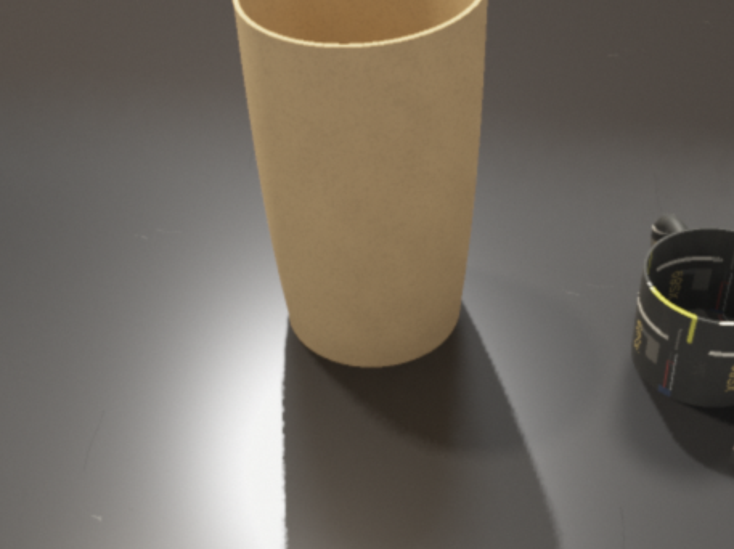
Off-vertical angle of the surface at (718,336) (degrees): 0
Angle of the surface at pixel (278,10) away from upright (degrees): 0
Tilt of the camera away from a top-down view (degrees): 49
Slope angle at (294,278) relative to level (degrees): 86
